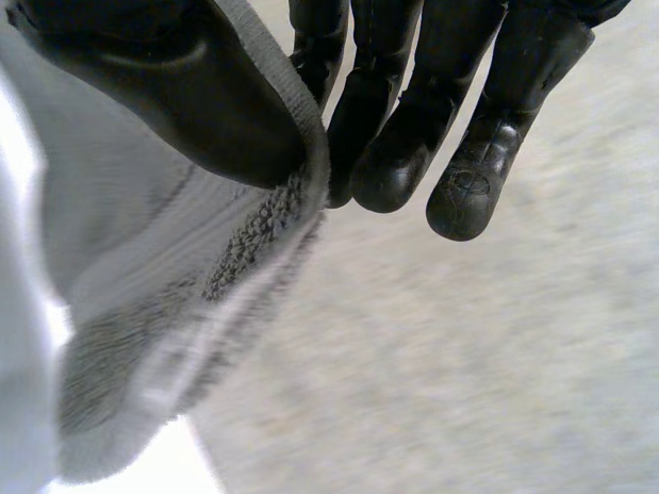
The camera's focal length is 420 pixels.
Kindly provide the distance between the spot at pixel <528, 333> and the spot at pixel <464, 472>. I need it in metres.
0.204 m.
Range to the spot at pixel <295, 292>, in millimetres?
593 mm.
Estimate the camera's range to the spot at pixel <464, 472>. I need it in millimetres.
562 mm.
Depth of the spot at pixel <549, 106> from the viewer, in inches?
22.5 in.
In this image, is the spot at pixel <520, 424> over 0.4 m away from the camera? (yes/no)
Yes.
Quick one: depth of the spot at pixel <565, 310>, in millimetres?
560 mm.
